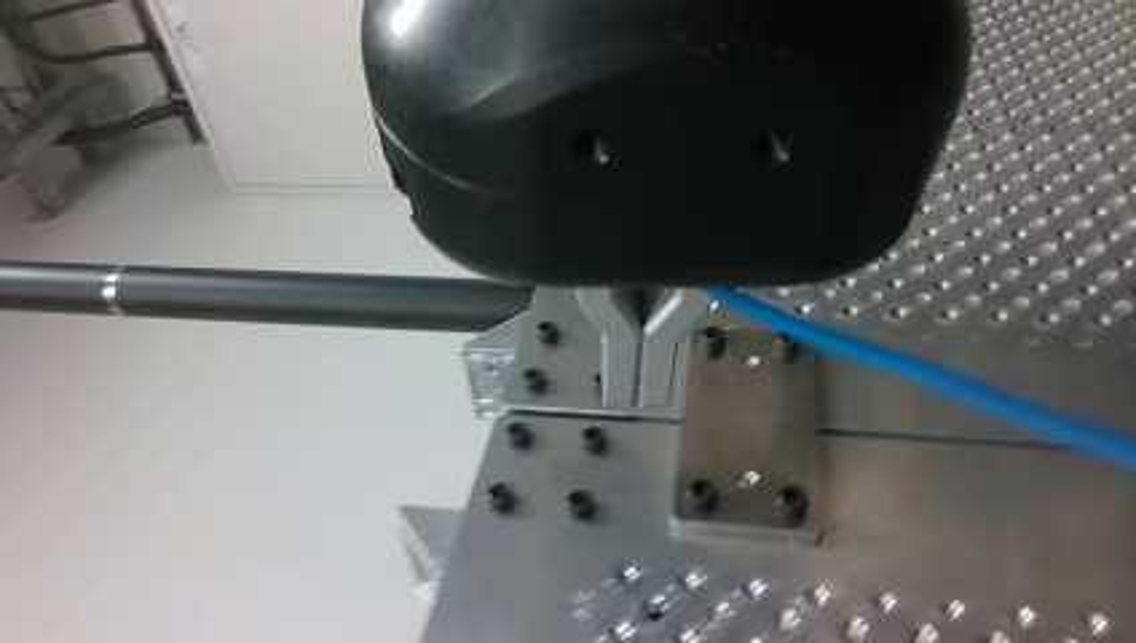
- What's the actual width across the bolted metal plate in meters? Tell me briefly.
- Looks like 0.049 m.
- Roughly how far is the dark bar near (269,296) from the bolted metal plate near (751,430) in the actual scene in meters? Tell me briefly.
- 0.283 m
